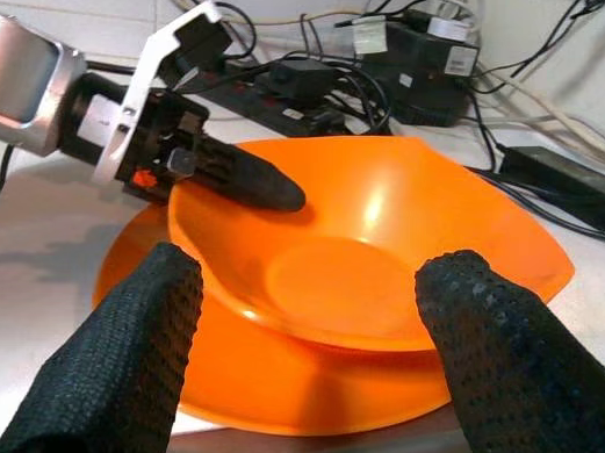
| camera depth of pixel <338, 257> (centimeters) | 29.9 |
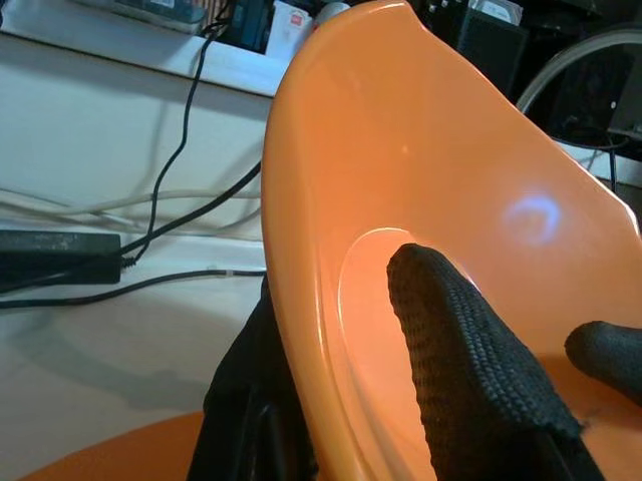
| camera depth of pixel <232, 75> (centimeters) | 40.4 |
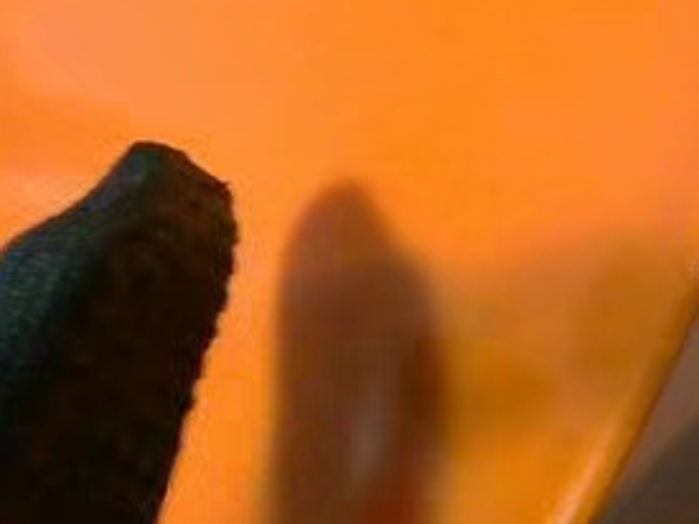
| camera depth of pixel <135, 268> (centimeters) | 8.3 |
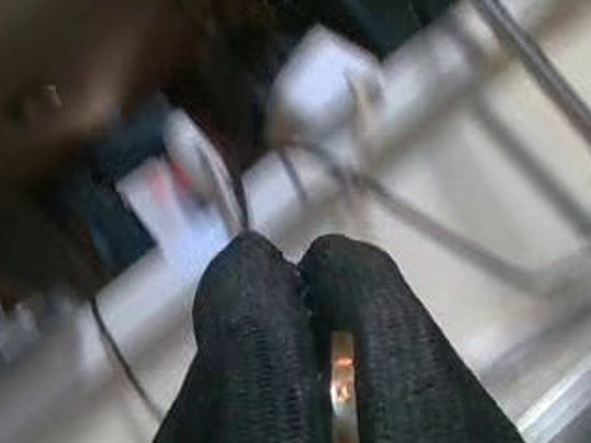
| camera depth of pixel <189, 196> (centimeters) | 60.0 |
